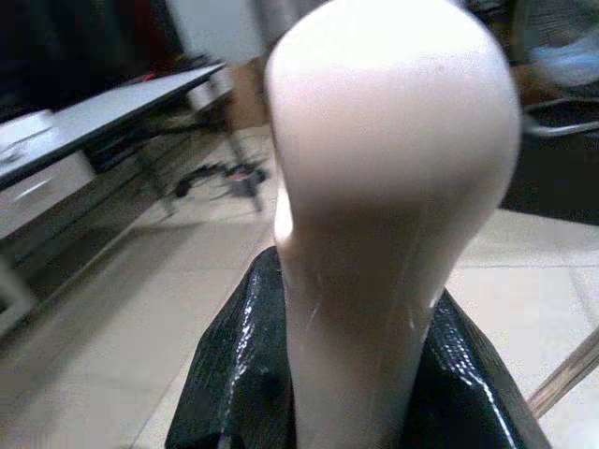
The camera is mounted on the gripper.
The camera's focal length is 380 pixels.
> Estimate the distance between the camera and point 340,153.
About 5.3 cm.
> Range to point 581,89?
About 96.3 cm.
> how far point 340,153 from point 556,75
About 118.4 cm.
> What is the distance between the camera and point 556,75?
About 97.2 cm.
> Depth to point 300,398, please.
About 6.0 cm.
> At what distance from the camera does point 423,129 appear?
About 5.1 cm.
